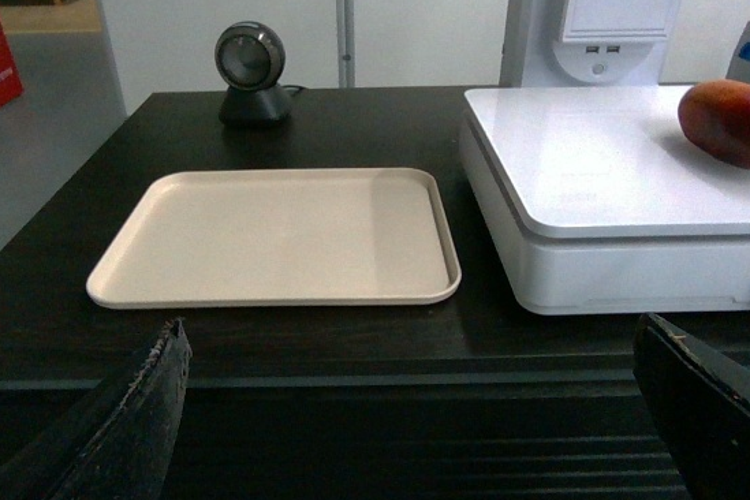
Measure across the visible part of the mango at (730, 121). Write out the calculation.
Real size ~ 6.9 cm
Opposite edges: (730, 79), (730, 164)
Size in pixels = 164 - 79 = 85 px
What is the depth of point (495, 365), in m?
0.384
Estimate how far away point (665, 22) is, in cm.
60.3
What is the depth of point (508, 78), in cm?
70.9
